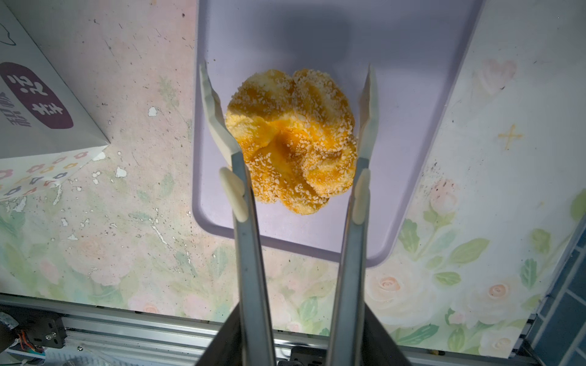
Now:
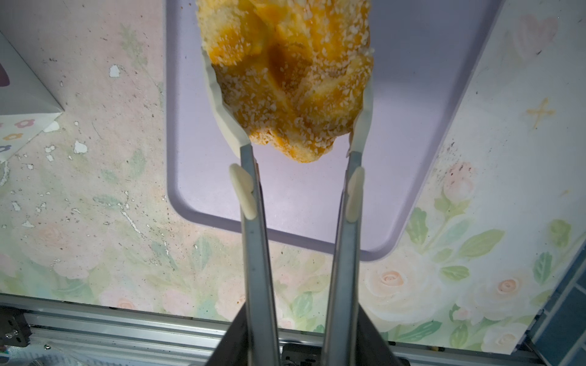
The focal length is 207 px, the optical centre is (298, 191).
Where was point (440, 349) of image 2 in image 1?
[440, 352]
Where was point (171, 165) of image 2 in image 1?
[195, 186]
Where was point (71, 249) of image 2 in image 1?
[107, 259]
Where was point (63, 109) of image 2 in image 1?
[110, 142]
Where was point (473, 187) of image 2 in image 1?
[457, 200]
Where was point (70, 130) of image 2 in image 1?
[114, 158]
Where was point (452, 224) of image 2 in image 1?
[441, 233]
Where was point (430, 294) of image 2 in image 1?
[426, 299]
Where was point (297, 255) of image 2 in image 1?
[303, 263]
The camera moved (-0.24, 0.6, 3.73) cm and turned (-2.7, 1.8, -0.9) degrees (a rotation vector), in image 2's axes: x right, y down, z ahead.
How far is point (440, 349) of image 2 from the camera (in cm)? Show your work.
In image 1: (440, 352)
Lens distortion: small, but non-square pixels can throw off triangulation
Estimated depth ≈ 33.0 cm
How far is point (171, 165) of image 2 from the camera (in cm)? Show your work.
In image 1: (195, 186)
Lens distortion: small
With the camera's turn undone = (195, 186) rotated by (2.7, -1.8, 0.9) degrees = (187, 174)
Parallax in x = 187 - 171 = 16 px
Pixels from centre = 187 - 298 = -111 px
Depth = (focal length · move right - pixels from centre · move ahead) / parallax = (207 · (-0.24) - (-111) · 3.73) / 16 = (-49.68 - (-414.03)) / 16 = 364.35 / 16 = 22.8 cm
